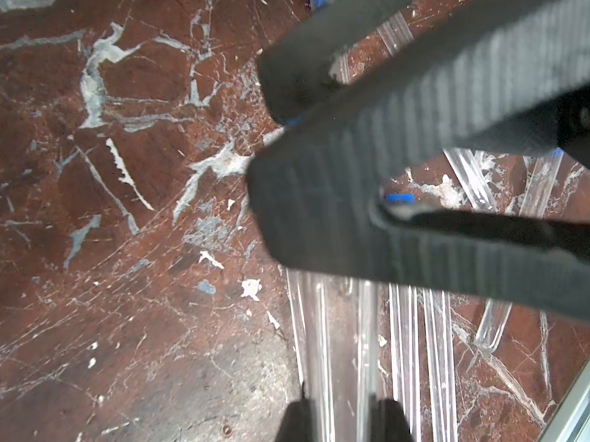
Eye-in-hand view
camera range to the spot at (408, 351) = 23 centimetres
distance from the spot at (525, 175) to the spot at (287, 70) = 24 centimetres
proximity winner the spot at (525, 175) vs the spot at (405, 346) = the spot at (405, 346)
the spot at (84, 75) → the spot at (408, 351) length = 21 centimetres
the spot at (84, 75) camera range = 17 centimetres
